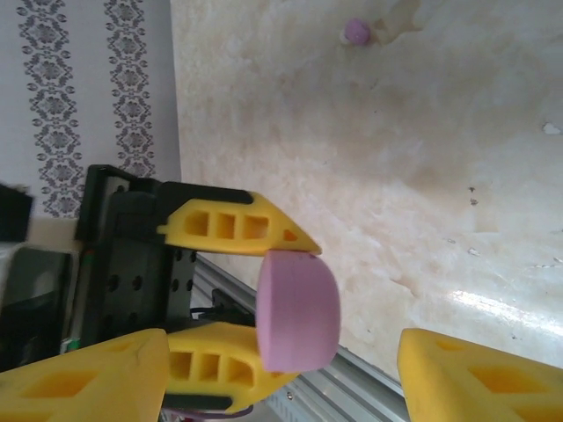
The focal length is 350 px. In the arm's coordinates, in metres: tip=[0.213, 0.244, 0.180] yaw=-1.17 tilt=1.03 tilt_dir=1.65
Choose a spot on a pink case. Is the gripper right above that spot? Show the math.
Pink case: pixel (297, 308)
Spot straight below the gripper: (550, 251)
Error right in the image ≈ -0.019 m
Error up in the image ≈ -0.002 m
Image right, in the arm's axes = (cos(yaw), sin(yaw)) = (cos(-1.17), sin(-1.17)) = (0.390, -0.921)
Image up, in the arm's axes = (-sin(yaw), cos(yaw)) = (0.921, 0.390)
Move = error right × image right + error up × image up = -0.019 × (0.390, -0.921) + (-0.002) × (0.921, 0.390) = (-0.009, 0.017) m
Goal = tip + move = (0.213, 0.244) + (-0.009, 0.017) = (0.204, 0.261) m
Length of the move = √((-0.009)² + 0.017²) = 0.019 m
Lined up (within 0.02 m)? 0.019 < 0.02, so yes
